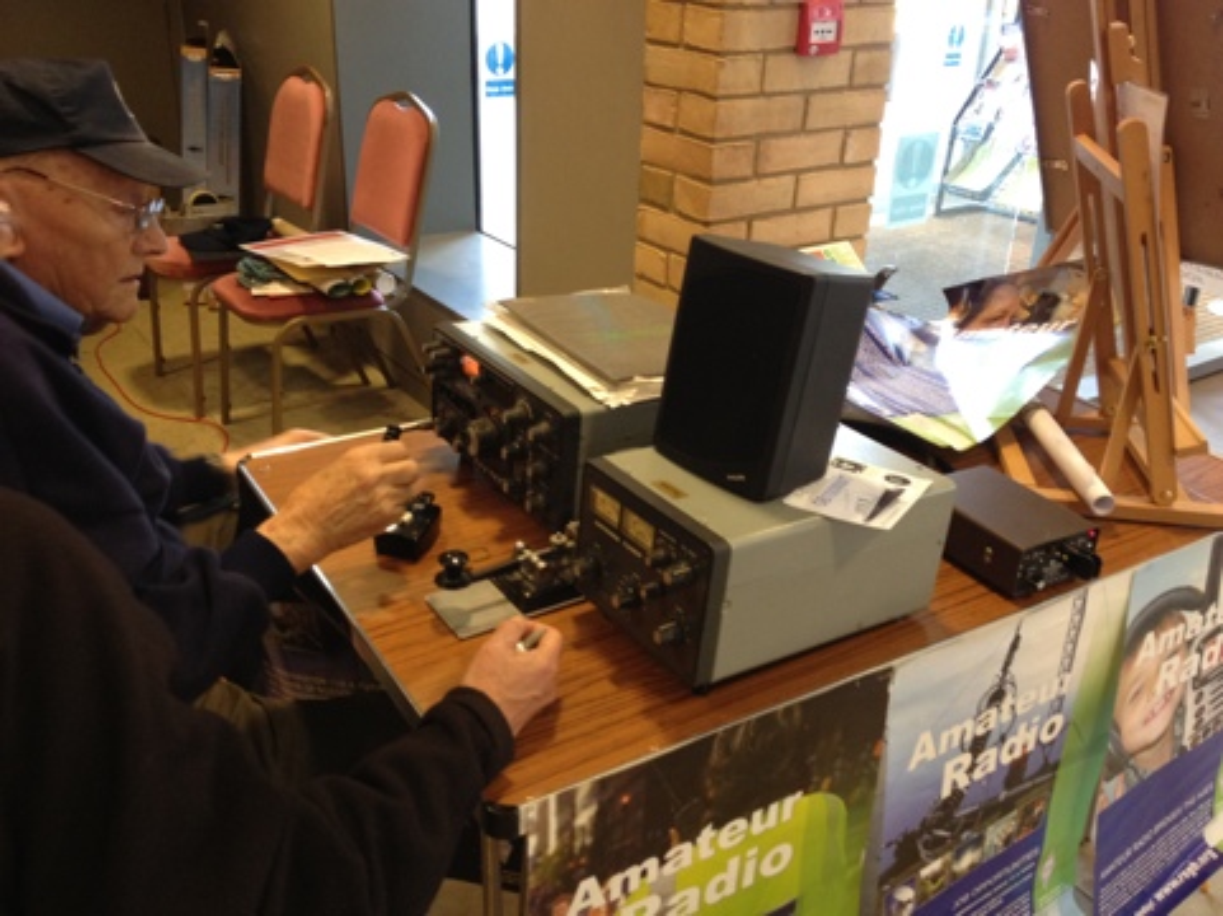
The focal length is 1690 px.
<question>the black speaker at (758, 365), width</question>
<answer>18.4 cm</answer>
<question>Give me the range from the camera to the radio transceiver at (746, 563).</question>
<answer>167.1 cm</answer>
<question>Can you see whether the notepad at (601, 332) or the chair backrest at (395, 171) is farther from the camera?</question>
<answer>The chair backrest</answer>
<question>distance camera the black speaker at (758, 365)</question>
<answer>171.8 cm</answer>
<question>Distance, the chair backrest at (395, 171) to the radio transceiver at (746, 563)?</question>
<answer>220.2 cm</answer>
